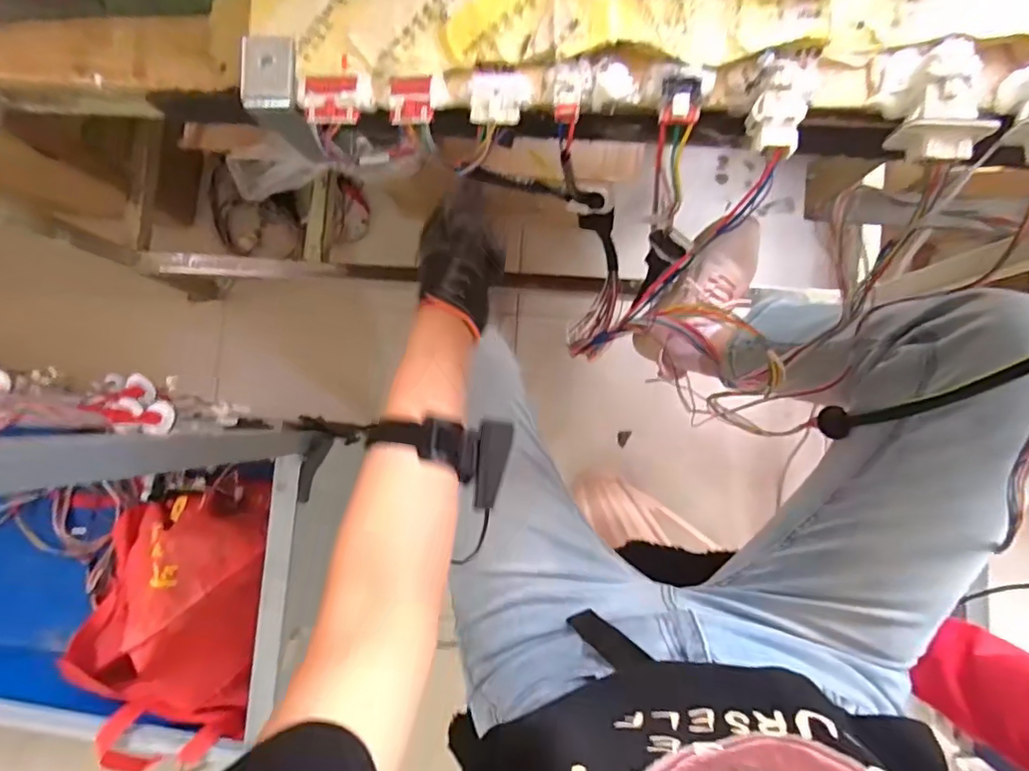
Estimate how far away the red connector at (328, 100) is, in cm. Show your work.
Endpoints: (303, 100), (357, 100)
Actual size: about 3.1 cm
Size in pixels = 357 - 303 = 54 px
Focal length: about 550 px
Depth = focal length * actual size / size in pixels = 550 * 3.1 / 54 = 31.6 cm
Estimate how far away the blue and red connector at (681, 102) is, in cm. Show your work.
Endpoints: (681, 74), (681, 125)
Actual size: about 2.8 cm
Size in pixels = 125 - 74 = 51 px
Depth = focal length * actual size / size in pixels = 550 * 2.8 / 51 = 30.2 cm
